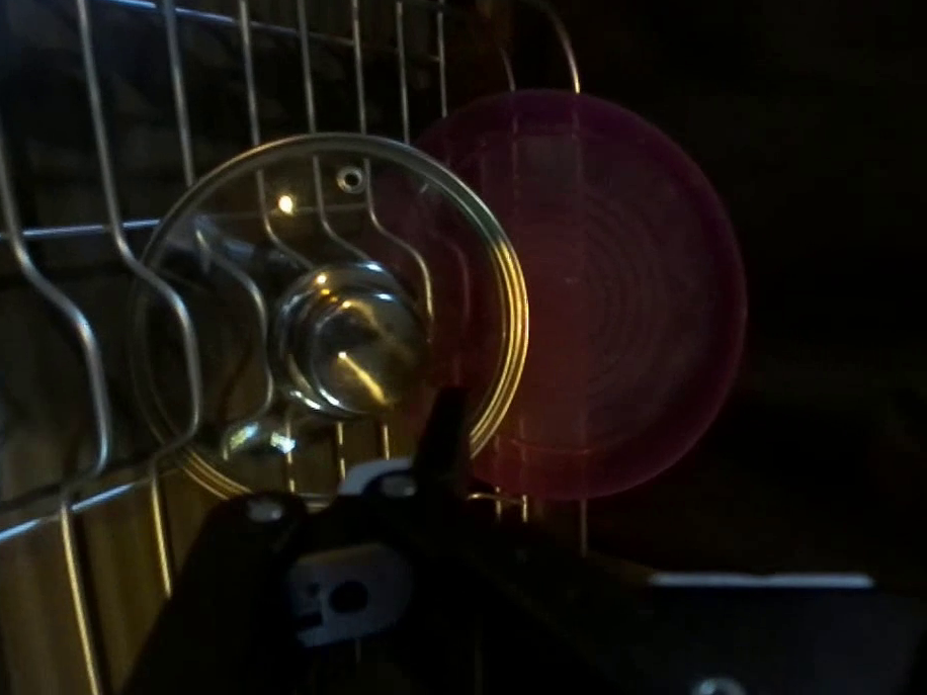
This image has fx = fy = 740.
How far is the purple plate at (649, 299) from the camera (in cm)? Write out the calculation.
Actual span ≈ 17.4 cm
Edges: (560, 90), (631, 488)
Span in pixels = √((631 − 560)² + (488 − 90)²) = 404 px
Depth = focal length × actual span / span in pixels = 740 × 17.4 / 404 = 31.9 cm
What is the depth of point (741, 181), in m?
0.39
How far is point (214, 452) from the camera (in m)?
0.29
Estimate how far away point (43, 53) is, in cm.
24.0
